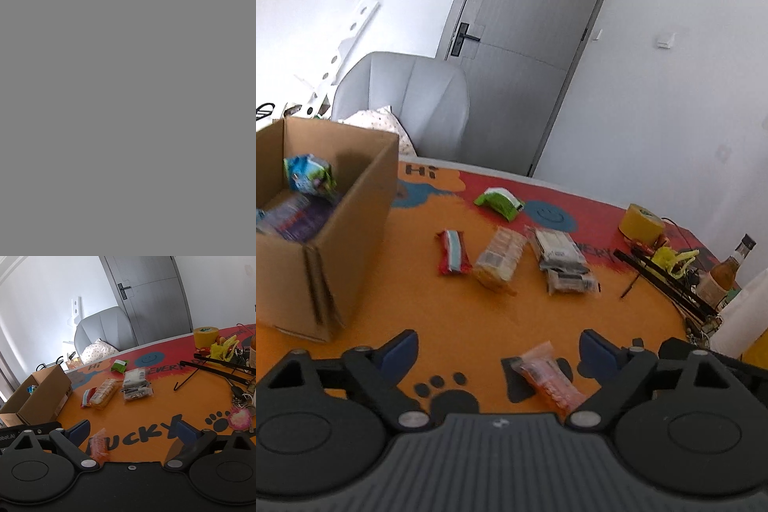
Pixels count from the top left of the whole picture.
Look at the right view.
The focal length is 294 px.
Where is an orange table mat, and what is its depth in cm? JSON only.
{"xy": [464, 316], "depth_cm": 26.5}
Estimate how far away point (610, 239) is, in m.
0.482
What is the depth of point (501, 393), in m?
0.216
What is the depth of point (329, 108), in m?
1.437
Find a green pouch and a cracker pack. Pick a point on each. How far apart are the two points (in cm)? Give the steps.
Green pouch: at (499, 203), depth ≈ 41.2 cm
Cracker pack: at (499, 258), depth ≈ 30.4 cm
Gap in the image plane ≈ 8.1 cm
Depth gap = 41.2 − 30.4 = 10.8 cm
Straight-line distance = √(gap in the image plane² + depth gap²) = √(8.1² + 10.8²) = 13.5 cm
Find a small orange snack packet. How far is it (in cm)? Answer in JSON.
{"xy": [549, 380], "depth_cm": 21.6}
